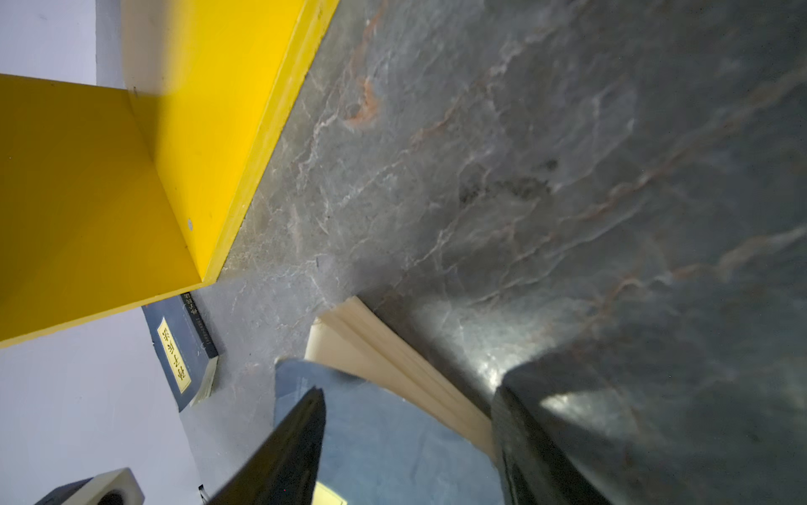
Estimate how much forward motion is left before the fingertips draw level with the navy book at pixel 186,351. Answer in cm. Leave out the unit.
19.3
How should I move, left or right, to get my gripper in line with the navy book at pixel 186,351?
left
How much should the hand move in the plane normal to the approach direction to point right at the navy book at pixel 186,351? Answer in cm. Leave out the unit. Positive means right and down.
[-26.6, 17.7]
